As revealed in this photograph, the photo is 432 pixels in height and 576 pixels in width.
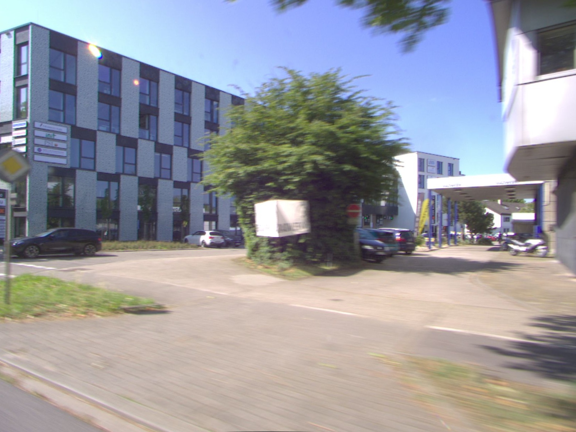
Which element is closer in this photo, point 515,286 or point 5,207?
point 515,286

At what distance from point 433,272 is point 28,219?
31052 millimetres

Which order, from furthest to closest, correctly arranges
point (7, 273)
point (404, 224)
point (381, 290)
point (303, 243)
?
point (404, 224) → point (303, 243) → point (7, 273) → point (381, 290)

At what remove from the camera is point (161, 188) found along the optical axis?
123ft

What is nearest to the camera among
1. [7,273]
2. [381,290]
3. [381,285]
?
[381,290]

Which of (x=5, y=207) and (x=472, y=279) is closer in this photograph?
(x=472, y=279)

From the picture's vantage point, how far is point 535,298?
27.0 ft

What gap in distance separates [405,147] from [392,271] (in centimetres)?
485

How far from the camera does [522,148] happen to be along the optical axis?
11726 mm

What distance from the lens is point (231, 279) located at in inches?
405

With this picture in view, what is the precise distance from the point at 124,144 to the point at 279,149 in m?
26.7

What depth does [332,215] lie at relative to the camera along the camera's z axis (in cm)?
1520

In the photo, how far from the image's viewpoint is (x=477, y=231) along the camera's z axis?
1833 inches

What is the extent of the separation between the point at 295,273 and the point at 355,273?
89.7 inches

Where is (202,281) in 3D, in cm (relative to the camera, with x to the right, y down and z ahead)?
(-242, 177, 984)

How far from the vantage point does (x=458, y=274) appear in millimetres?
12948

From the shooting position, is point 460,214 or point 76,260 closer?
point 76,260

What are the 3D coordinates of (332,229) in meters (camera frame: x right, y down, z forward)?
(1.99, 0.60, 16.12)

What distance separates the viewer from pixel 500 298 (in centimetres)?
837

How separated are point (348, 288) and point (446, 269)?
266 inches

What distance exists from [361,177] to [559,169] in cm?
832

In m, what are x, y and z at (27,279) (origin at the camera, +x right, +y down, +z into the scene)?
(-7.18, 1.69, 9.27)

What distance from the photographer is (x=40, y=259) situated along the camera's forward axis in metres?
15.5
